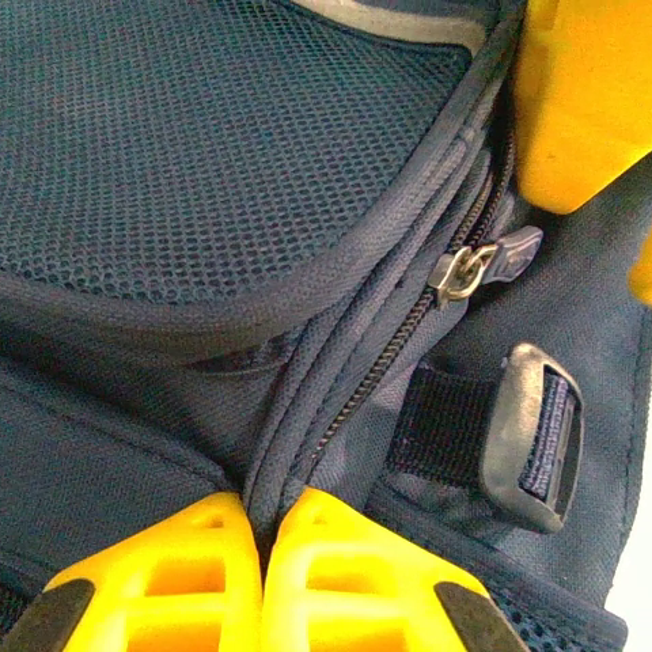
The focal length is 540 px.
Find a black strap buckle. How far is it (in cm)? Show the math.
Pixel: (531, 451)
Edges: (515, 523), (554, 360)
Size in the image = √((554 - 515)² + (523 - 360)²) = 168 px
Physical size ≈ 3.4 cm
Distance from the camera = focal length × physical size / size in the image = 540 × 3.4 / 168 = 10.9 cm
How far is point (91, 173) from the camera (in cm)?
9.9
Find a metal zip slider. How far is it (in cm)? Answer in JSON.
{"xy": [501, 261], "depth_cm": 11.3}
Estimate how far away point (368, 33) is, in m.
0.11
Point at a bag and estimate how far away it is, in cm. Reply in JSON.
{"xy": [163, 254], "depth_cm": 8.6}
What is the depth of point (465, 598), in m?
0.06
